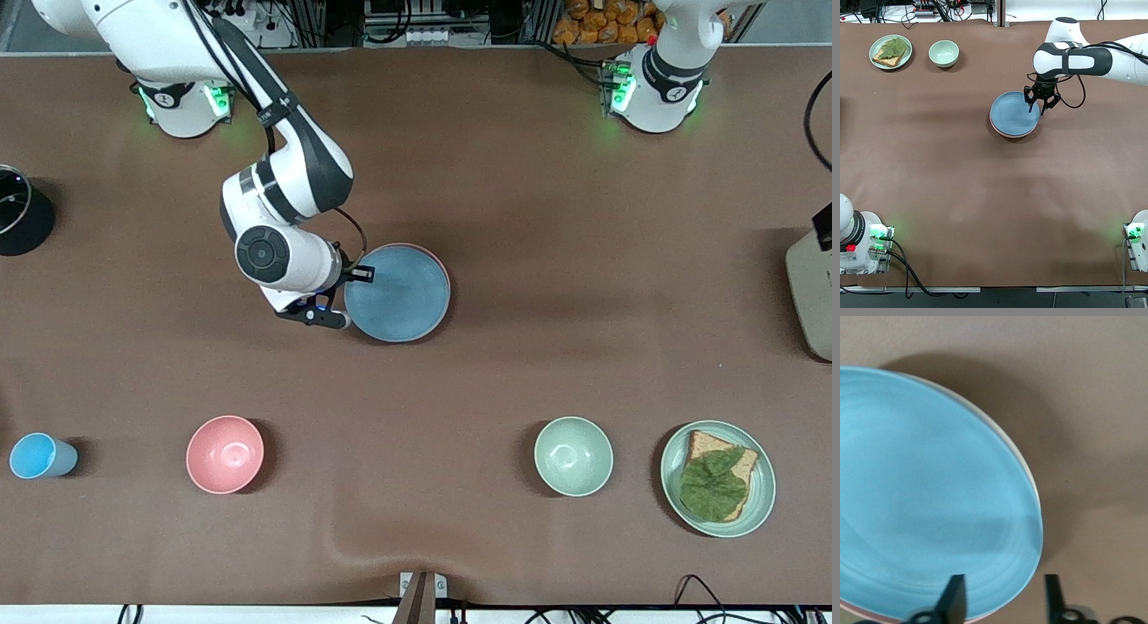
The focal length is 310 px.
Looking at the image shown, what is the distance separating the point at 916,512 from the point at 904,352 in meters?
0.110

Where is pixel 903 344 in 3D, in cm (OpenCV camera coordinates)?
(-5.6, -7.8, 19.8)

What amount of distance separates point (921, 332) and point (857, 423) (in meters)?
0.070

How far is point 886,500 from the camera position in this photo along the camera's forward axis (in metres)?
0.231

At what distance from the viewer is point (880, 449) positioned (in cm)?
21.4

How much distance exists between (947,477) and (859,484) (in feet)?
0.217

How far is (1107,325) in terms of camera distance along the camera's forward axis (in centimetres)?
17.1

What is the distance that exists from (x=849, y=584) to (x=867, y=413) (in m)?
0.134

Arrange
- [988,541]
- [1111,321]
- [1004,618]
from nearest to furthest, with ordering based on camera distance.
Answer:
[1111,321] → [988,541] → [1004,618]

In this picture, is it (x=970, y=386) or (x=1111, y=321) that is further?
(x=970, y=386)

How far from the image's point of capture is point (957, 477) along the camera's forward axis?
212mm

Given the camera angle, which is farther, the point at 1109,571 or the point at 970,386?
the point at 1109,571

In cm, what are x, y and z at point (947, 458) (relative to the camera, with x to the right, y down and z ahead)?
(-3.0, -0.7, 20.7)

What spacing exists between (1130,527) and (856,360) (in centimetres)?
22.5

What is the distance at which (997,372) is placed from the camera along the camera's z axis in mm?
194

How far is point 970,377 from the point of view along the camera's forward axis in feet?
0.651

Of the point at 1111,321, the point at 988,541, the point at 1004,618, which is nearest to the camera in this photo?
the point at 1111,321

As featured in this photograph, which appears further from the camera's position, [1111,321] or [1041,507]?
[1041,507]

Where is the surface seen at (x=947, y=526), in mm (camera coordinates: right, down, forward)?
(-34, 42, 231)

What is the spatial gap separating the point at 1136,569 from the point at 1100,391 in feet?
0.503

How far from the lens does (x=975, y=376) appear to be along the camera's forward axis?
0.198 m

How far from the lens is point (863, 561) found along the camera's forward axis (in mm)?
249

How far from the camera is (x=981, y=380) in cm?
19.8
